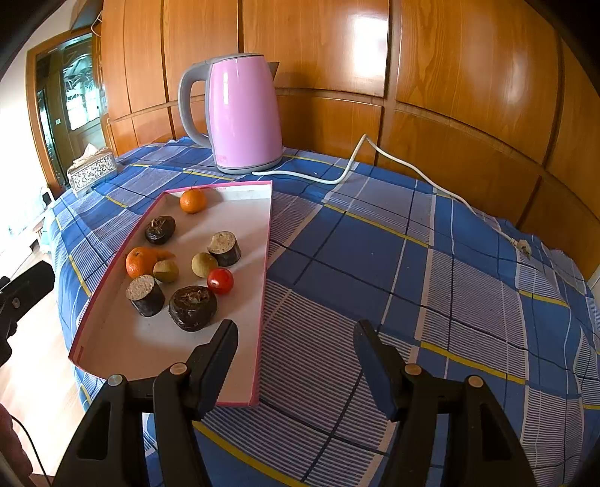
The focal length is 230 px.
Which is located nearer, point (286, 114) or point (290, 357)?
point (290, 357)

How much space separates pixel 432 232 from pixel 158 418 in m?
0.365

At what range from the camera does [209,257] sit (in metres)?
0.219

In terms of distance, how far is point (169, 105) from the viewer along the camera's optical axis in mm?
610

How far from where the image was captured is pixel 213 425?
130mm

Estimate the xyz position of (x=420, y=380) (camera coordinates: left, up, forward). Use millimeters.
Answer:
(-44, -42, 64)

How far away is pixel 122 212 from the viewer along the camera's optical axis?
348mm

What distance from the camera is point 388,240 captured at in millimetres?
285

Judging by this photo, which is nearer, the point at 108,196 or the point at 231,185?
the point at 231,185

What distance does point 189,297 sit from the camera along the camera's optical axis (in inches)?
7.09

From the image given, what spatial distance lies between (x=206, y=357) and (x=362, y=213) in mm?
297

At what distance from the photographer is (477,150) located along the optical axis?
312 millimetres

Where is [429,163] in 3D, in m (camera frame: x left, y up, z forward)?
(-0.280, 0.207, 0.391)

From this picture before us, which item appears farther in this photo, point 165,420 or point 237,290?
point 237,290

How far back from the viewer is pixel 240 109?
33.0 cm

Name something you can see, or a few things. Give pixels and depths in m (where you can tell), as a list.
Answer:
- shallow pink-rimmed cardboard tray [266, 262]
- small red tomato-like fruit [220, 280]: 0.199 m

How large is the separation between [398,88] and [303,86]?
210mm

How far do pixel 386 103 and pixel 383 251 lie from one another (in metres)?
0.337
